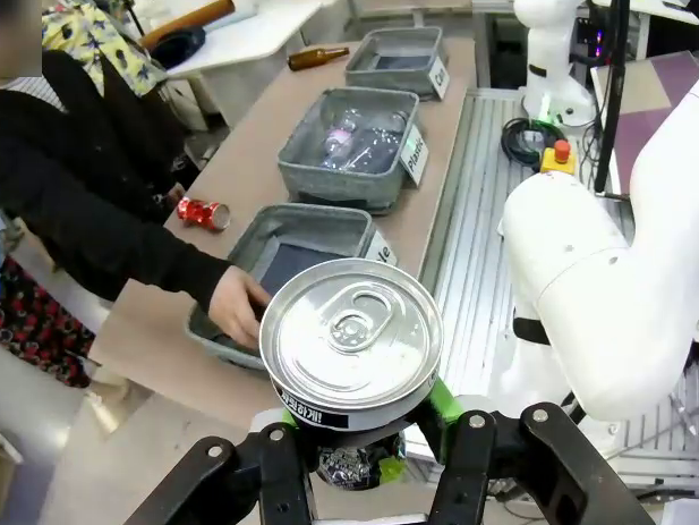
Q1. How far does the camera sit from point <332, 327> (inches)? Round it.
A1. Looks like 5 in.

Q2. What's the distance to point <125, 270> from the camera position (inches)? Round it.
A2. 22 in or so.

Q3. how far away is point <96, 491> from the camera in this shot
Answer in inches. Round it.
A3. Approximately 50 in.

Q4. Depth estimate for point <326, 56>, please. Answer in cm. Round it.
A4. Close to 108 cm.

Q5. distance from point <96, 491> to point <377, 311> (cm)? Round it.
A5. I get 180 cm.

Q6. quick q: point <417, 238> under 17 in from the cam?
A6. nope

